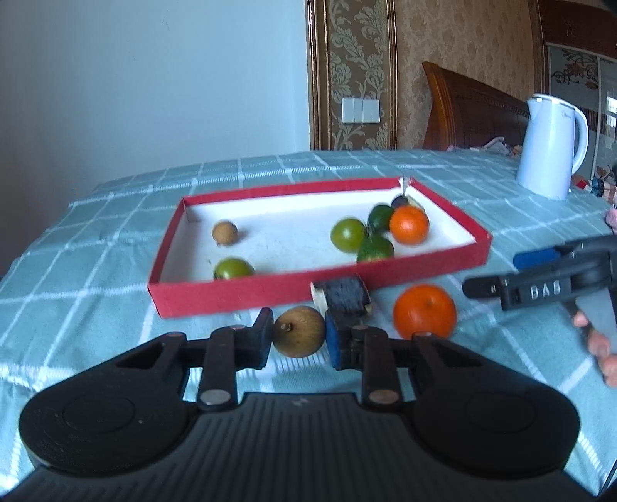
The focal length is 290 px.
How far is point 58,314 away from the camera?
197mm

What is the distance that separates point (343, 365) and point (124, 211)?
45.0 centimetres

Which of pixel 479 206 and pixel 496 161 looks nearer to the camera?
pixel 479 206

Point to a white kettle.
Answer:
(549, 146)

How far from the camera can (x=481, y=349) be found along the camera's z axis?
0.166 meters

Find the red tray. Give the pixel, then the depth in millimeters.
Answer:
[269,295], 208 millimeters

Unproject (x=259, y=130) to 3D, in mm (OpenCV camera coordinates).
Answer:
(-132, -370, 886)

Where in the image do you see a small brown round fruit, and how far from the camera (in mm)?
[299,331], 135 mm

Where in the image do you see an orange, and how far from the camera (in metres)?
[424, 311], 0.167 metres

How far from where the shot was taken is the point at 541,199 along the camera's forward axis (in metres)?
0.446

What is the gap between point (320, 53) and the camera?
770mm

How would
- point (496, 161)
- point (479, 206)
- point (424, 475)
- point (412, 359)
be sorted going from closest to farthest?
point (424, 475) < point (412, 359) < point (479, 206) < point (496, 161)

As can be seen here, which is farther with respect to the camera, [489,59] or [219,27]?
[489,59]

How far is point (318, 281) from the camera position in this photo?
0.649 feet

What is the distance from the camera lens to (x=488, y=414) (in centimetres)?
4.6

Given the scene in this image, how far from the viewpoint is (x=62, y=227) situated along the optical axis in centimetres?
37.8

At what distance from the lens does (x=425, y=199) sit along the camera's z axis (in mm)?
361

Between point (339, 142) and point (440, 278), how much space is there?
80.7cm

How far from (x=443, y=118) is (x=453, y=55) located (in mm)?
481

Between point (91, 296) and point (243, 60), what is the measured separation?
816 mm

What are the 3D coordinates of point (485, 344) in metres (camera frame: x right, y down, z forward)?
(0.136, 0.073, 0.169)
